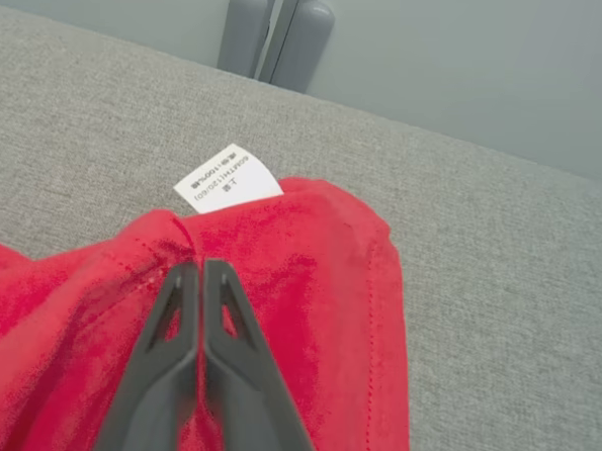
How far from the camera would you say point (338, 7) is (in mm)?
525

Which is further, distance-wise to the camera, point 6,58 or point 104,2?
point 104,2

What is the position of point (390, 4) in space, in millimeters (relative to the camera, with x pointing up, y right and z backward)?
(213, 83, -517)

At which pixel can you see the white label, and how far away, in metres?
(230, 176), 0.155 metres

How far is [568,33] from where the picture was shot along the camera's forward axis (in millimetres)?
521

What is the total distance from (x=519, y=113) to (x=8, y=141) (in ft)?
1.786

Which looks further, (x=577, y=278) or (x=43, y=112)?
(x=577, y=278)

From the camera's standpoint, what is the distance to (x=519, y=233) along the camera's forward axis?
0.844 feet

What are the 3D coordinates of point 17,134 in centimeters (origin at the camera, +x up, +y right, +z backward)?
(3.9, -11.9, -19.3)

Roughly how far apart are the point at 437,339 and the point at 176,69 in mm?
181

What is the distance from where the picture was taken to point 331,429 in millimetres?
146

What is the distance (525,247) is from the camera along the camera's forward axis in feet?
0.829

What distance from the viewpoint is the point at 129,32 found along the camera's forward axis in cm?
55.5

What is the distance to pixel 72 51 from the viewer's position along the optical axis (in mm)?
244

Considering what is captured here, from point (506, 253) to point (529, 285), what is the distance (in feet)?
0.055

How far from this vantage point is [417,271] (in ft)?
0.721

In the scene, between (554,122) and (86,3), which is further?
(554,122)
